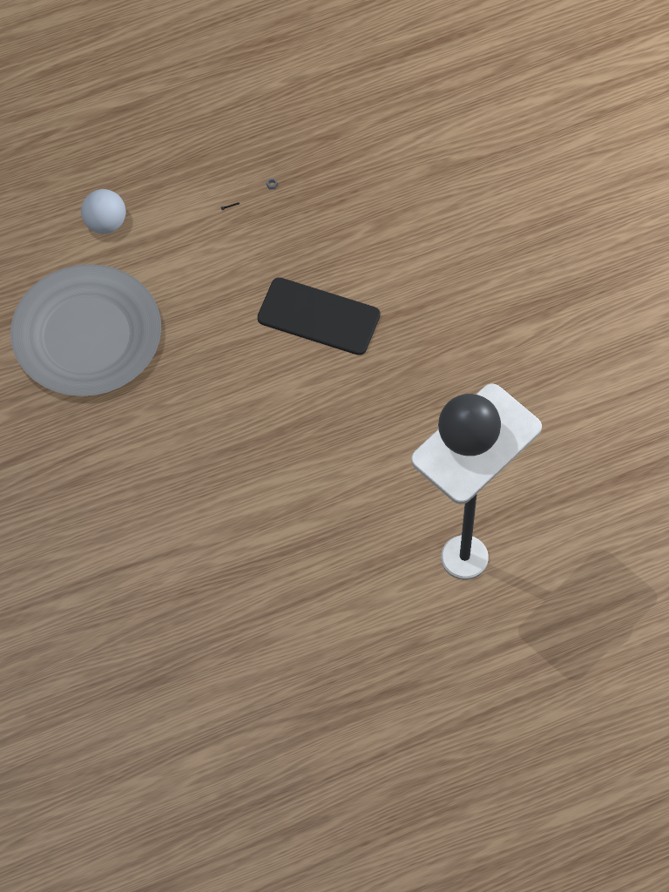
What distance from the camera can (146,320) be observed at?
2.977 metres

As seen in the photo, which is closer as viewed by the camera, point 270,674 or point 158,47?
point 270,674

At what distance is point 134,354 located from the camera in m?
2.957

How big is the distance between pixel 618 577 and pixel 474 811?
0.340m

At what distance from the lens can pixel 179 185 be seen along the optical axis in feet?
10.105

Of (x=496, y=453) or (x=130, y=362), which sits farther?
(x=130, y=362)

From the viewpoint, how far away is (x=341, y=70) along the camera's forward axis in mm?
3159

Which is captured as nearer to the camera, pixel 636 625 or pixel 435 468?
pixel 435 468

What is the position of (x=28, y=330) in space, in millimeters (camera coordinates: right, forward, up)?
(-382, 2973, 144)

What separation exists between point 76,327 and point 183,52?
1.438 feet

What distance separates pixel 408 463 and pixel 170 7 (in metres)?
0.753

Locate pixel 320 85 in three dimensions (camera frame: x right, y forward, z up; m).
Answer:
(-0.018, 3.148, 0.477)

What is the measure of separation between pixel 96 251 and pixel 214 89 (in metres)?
0.288

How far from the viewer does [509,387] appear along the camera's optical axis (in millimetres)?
2946

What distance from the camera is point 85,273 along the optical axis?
300.6 cm

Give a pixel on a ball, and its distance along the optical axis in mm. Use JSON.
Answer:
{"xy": [469, 424], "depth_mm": 2501}

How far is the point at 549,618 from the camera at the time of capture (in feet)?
9.212

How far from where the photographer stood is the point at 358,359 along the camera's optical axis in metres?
2.965
